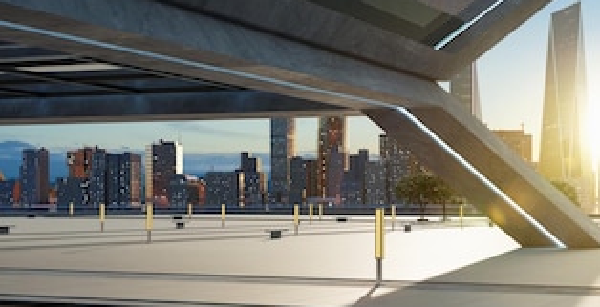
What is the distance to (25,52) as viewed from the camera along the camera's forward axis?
78.9 ft

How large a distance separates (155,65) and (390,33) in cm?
646

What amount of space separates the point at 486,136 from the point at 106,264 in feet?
36.7

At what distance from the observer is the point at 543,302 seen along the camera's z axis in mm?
19506

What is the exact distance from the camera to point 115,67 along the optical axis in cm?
2745

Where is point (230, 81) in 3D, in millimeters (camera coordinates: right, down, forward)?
(-1486, -1558, 23579)

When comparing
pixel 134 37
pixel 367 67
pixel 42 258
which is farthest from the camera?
pixel 42 258

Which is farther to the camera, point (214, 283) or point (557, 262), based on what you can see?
point (557, 262)

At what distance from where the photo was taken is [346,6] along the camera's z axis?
87.4 ft

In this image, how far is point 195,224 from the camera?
6564 centimetres

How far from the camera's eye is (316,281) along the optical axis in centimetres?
2413

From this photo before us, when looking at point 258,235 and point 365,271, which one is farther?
point 258,235

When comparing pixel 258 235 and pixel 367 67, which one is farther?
pixel 258 235

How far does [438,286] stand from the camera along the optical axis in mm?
23052

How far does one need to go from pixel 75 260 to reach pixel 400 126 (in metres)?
10.1

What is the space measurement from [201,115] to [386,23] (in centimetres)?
798

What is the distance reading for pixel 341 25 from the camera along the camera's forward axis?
75.5 feet

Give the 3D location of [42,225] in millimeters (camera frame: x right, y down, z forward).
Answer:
(-13998, 3966, 60981)

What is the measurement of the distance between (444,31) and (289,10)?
8.76m

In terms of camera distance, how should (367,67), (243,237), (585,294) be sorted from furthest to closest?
(243,237), (367,67), (585,294)

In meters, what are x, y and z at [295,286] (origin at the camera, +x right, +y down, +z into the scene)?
(-0.09, 2.80, 22.93)

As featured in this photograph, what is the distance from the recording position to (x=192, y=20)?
19026 mm

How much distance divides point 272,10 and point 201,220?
5440 centimetres
